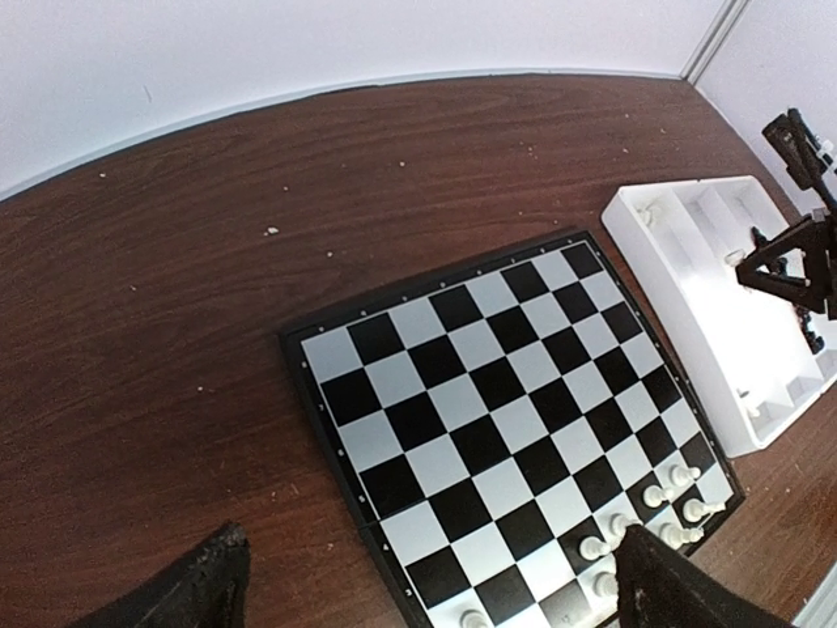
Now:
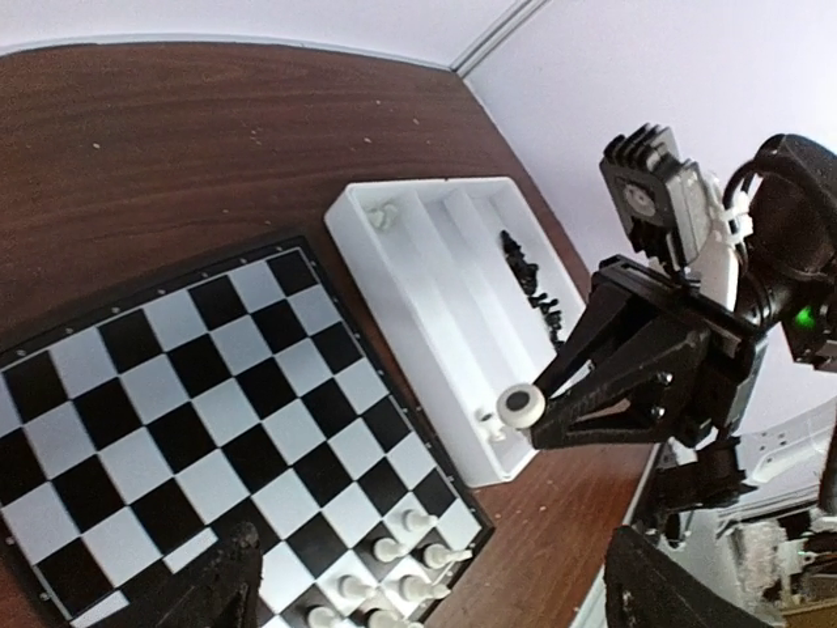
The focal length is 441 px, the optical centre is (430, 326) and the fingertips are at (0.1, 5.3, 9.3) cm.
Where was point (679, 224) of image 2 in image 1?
out of view
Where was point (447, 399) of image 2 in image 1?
[713, 374]
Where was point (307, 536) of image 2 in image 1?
[591, 474]
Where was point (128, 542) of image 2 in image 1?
[444, 461]
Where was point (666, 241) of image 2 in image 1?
out of view
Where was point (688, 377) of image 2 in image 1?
out of view
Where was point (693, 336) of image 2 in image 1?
out of view
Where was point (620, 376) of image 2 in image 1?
out of view
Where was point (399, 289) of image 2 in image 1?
[671, 276]
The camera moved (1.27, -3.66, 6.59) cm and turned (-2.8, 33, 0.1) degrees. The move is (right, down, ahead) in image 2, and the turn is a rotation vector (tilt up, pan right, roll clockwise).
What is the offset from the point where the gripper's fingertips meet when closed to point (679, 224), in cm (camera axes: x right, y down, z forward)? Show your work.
In image 1: out of view, so can't triangulate
Depth ≈ 14.1 cm
Right of the camera ≈ 9.1 cm
Down from the camera ≈ -3.7 cm
From the fingertips = (right, down, depth) - fingertips = (9.1, -3.7, 14.1) - (0.1, 5.3, 9.3) = (9.0, -9.0, 4.8) cm
Would the fingertips close on that exact spot? no
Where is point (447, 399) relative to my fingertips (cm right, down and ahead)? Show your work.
In image 1: (713, 374)
Lens distortion: too large to triangulate
Depth ≈ 32.9 cm
Right of the camera = (x - centre x) * depth / focal length = (447 - 430) * 32.9 / 441 = 1.3 cm
Down from the camera = (y - centre y) * depth / focal length = (399 - 326) * 32.9 / 441 = 5.4 cm
From the fingertips = (right, down, depth) - fingertips = (1.3, 5.4, 32.9) - (0.1, 5.3, 9.3) = (1.2, 0.1, 23.6) cm
Would the fingertips close on that exact spot? no
